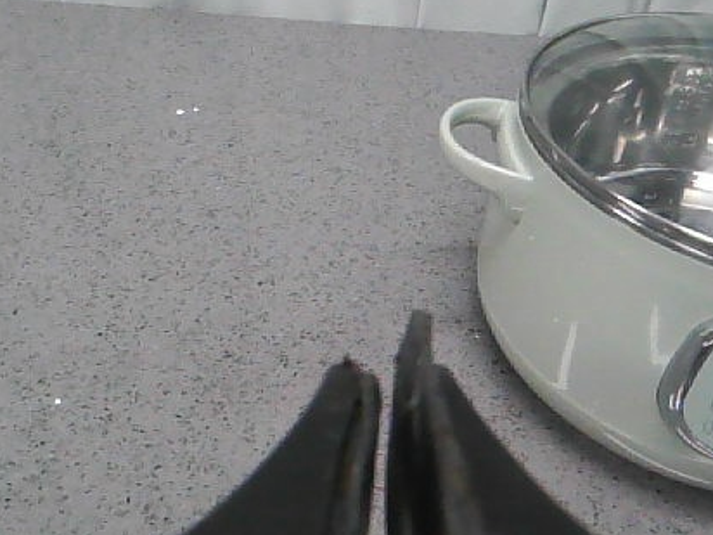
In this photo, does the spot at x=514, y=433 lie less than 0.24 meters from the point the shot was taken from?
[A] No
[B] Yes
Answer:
A
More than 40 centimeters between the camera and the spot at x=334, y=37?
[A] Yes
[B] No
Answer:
A
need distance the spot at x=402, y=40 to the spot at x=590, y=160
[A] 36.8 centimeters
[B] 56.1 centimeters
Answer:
A
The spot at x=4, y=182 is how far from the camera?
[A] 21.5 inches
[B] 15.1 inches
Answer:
A
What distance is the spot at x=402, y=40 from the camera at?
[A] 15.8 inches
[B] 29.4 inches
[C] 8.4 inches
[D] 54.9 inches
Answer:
B
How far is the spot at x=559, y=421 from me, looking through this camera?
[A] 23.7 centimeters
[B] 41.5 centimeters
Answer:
B
